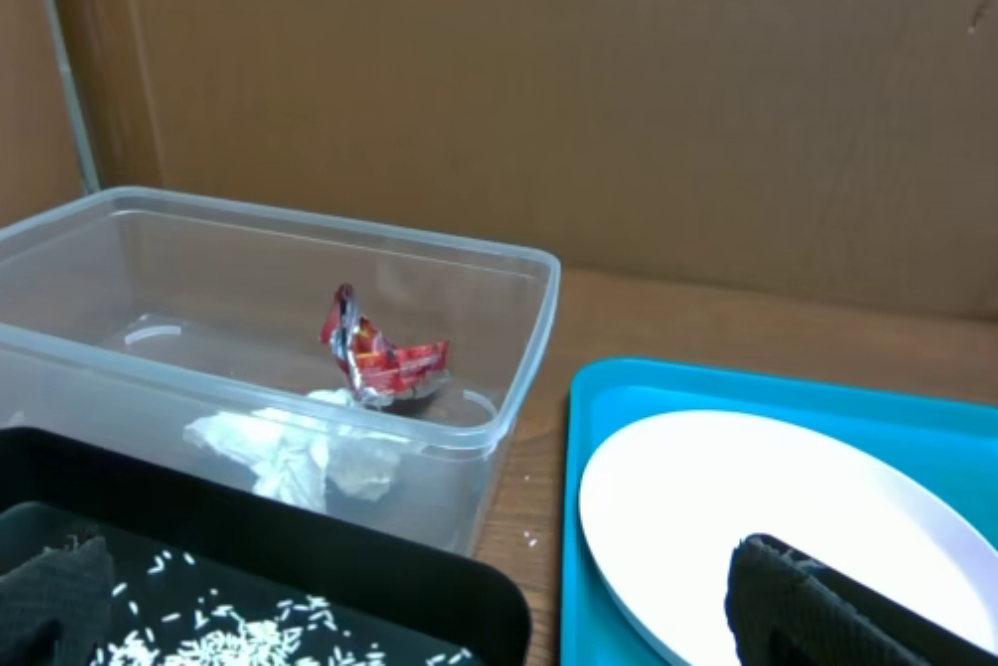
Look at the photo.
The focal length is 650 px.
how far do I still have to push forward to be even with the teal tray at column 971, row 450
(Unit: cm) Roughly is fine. ~25 centimeters
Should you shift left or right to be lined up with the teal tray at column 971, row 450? Right
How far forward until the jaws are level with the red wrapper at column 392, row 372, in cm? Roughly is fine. ~23 centimeters
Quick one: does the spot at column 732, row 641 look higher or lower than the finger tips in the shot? Lower
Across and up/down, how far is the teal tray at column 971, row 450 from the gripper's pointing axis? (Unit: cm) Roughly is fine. Right: 34 centimeters and down: 17 centimeters
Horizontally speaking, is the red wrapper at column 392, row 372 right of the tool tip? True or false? False
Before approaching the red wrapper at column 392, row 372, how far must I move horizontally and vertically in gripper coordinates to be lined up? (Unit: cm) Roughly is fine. Left: 2 centimeters and down: 10 centimeters
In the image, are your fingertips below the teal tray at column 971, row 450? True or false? True
